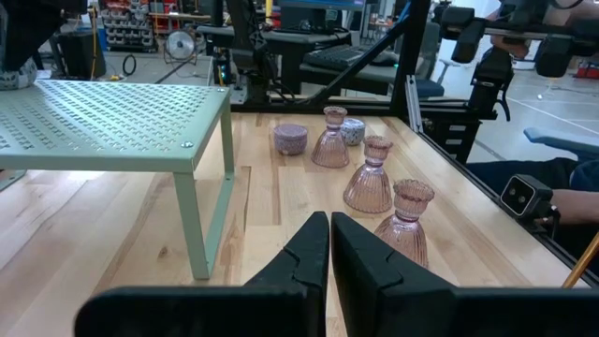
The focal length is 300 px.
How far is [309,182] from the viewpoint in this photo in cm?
47.3

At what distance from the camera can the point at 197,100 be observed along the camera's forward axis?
0.351 meters

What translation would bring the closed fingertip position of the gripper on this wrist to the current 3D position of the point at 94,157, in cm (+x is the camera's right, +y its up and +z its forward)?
(-16.4, 2.9, 11.3)

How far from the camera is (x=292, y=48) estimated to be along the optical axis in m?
1.236

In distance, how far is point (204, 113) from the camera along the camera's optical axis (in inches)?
12.37

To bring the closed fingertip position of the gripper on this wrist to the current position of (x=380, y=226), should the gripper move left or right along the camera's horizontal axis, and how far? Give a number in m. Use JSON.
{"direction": "right", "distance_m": 0.075}

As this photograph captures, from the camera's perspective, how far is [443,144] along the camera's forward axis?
2.809 ft

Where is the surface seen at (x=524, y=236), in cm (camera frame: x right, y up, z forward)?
(29.2, -8.5, 39.3)

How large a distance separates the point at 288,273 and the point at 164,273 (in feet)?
0.912

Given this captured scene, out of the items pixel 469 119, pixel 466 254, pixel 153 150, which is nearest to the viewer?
pixel 153 150

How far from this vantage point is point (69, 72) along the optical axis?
3.289 meters

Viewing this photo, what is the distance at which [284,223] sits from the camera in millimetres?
375

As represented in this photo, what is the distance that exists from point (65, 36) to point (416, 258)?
4145 millimetres

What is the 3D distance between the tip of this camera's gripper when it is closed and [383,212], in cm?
32.3

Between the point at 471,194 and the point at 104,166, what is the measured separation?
0.489m

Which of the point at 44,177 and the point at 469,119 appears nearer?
the point at 44,177

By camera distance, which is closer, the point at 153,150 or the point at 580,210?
the point at 153,150

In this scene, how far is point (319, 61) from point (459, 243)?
1055 millimetres

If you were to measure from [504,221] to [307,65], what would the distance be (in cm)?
104.9

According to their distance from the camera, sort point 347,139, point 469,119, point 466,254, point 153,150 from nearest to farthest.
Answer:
point 153,150 → point 466,254 → point 347,139 → point 469,119

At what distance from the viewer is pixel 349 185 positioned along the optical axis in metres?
0.426

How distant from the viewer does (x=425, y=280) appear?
2.37 inches

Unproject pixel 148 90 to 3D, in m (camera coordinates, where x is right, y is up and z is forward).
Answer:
(-0.193, 0.102, 0.379)

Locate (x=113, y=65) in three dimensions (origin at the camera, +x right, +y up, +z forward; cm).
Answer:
(-221.9, 124.3, 353.5)

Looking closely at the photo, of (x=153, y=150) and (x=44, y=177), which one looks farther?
(x=44, y=177)

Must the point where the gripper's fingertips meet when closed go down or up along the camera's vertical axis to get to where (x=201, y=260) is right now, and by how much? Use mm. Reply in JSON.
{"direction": "down", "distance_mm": 63}

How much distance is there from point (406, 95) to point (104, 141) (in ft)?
2.287
